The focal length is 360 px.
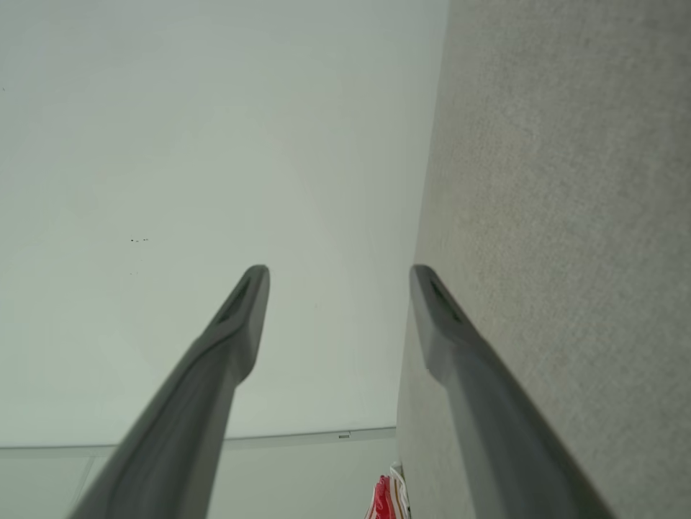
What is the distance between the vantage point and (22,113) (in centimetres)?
53.9

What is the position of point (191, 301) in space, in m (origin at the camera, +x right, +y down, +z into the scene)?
(-0.357, 0.097, 0.794)

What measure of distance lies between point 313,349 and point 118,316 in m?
0.476

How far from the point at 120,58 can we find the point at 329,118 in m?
0.332

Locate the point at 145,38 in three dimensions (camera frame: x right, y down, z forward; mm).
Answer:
(-297, -328, 495)

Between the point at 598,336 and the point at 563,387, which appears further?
the point at 563,387

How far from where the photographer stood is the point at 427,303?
9.3 centimetres

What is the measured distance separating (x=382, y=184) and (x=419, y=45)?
0.230m

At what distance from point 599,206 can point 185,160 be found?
618 mm

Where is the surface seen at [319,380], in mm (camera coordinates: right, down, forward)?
(-75, 341, 992)

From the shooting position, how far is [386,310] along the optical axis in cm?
84.9

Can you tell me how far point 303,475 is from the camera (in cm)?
103.7

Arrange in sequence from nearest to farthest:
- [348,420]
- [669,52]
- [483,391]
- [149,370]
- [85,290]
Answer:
[483,391] → [669,52] → [85,290] → [149,370] → [348,420]

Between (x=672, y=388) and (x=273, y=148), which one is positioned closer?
(x=672, y=388)

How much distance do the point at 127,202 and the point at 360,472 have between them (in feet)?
3.162

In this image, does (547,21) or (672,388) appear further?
(547,21)

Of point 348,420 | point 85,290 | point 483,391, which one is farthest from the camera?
point 348,420

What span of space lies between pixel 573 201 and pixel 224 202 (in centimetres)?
60.0

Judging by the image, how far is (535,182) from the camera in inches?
7.84

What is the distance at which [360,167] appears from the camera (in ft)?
2.080

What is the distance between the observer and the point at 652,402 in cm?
14.1

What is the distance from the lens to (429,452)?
1.428 feet

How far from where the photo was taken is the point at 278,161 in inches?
24.33
